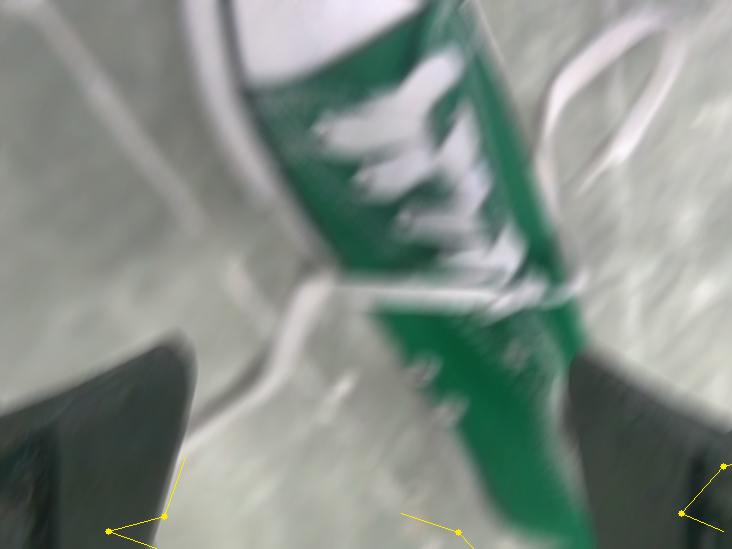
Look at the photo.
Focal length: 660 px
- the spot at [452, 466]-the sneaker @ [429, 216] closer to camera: sneaker @ [429, 216]
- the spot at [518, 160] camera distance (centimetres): 20.9
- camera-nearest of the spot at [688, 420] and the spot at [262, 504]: spot at [688, 420]
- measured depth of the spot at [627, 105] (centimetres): 27.4
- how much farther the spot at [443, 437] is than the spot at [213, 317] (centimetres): 4.2
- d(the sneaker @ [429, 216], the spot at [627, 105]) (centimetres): 13.6
